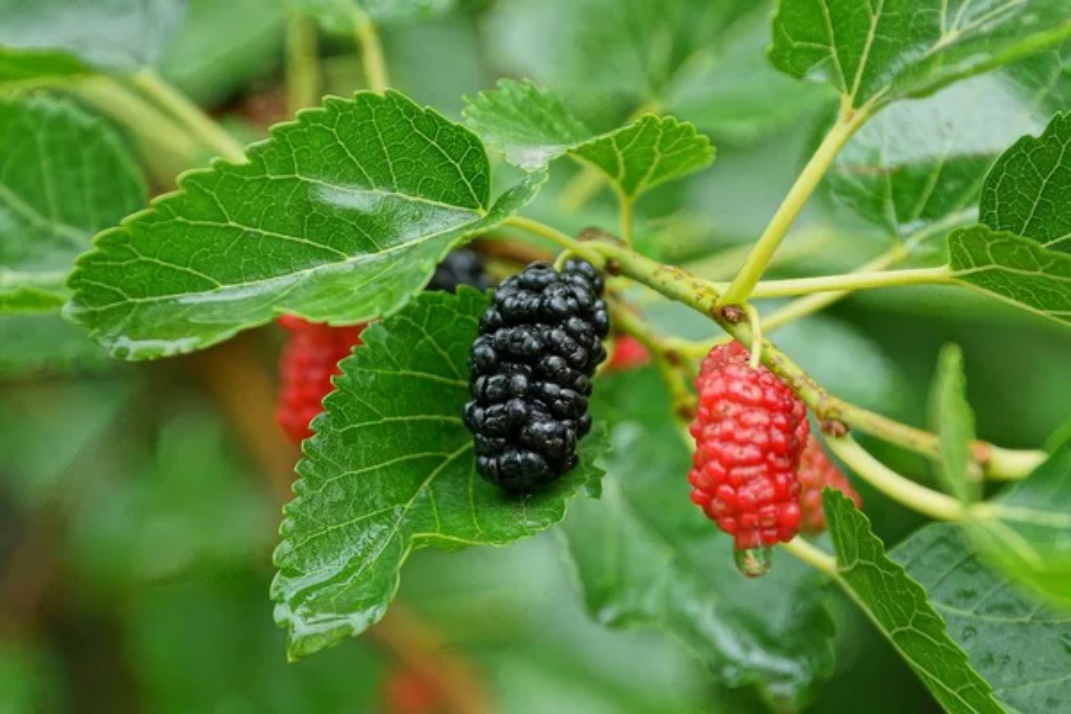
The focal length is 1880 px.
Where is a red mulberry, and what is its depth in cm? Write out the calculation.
Pixel: (747, 450)
Edge pixels: (732, 343), (759, 547)
Apparent size = √((759 - 732)² + (547 - 343)²) = 206 px
True size ≈ 2.0 cm
Distance from the camera = focal length · true size / apparent size = 1880 · 2.0 / 206 = 18.3 cm
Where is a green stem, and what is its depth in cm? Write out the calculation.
Pixel: (782, 363)
Edge pixels: (586, 245), (1018, 477)
Apparent size = √((1018 - 586)² + (477 - 245)²) = 490 px
True size ≈ 5.2 cm
Distance from the camera = focal length · true size / apparent size = 1880 · 5.2 / 490 = 20.0 cm
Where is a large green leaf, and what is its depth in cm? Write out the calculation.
Pixel: (293, 231)
Edge pixels: (72, 313), (539, 174)
Apparent size = √((539 - 72)² + (313 - 174)²) = 487 px
True size ≈ 5.0 cm
Distance from the camera = focal length · true size / apparent size = 1880 · 5.0 / 487 = 19.3 cm
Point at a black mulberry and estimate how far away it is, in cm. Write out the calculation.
Pixel: (536, 373)
Edge pixels: (507, 489), (568, 261)
Apparent size = √((568 - 507)² + (489 - 261)²) = 236 px
True size ≈ 2.4 cm
Distance from the camera = focal length · true size / apparent size = 1880 · 2.4 / 236 = 19.1 cm
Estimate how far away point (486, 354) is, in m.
0.193
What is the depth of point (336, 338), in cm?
22.9
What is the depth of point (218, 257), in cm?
19.1
